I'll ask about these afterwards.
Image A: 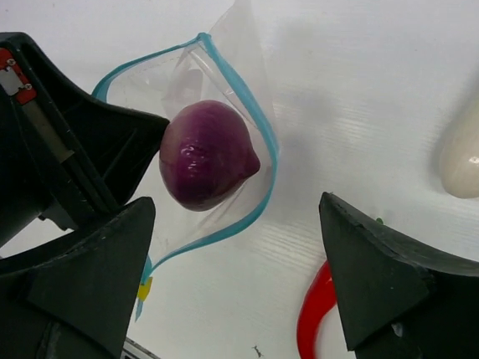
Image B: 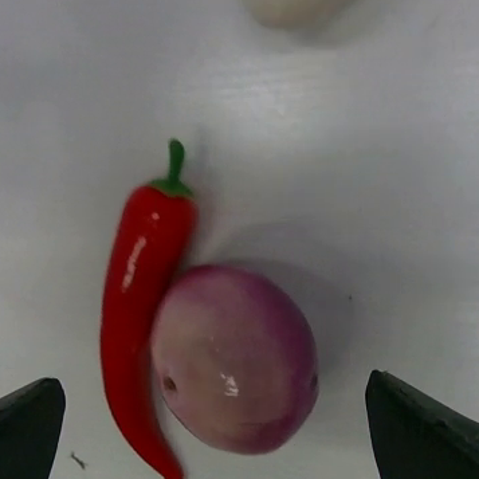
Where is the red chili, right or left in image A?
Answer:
right
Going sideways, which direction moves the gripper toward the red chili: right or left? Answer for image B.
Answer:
left
